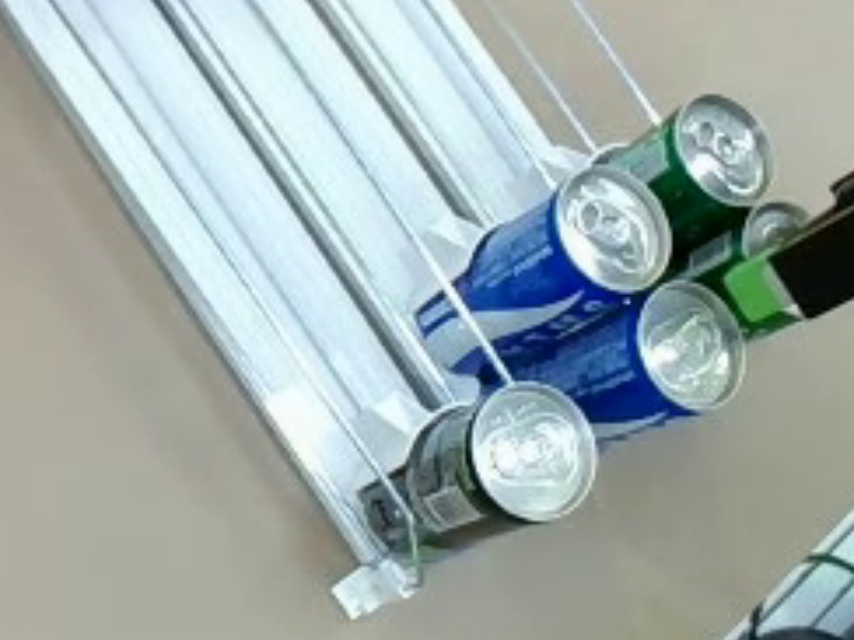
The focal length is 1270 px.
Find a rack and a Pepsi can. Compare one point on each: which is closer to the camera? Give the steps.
Rack: at (302, 120), depth ~ 59.5 cm
Pepsi can: at (551, 271), depth ~ 48.3 cm
Depths: 48.3 < 59.5
Closer to the camera: Pepsi can
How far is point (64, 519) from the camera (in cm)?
52.0
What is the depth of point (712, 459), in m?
0.646
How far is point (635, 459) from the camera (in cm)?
62.8
